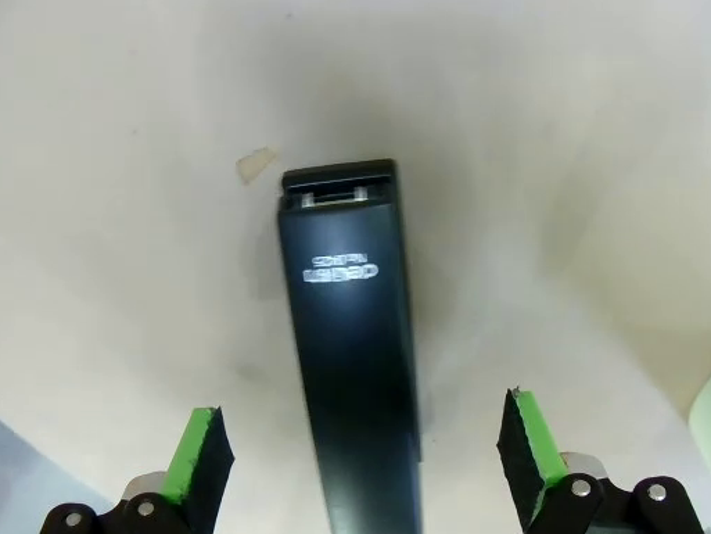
Of the two, point (312, 24) and point (600, 440), which is closest to the camera? Tell me briefly.
=> That would be point (312, 24).
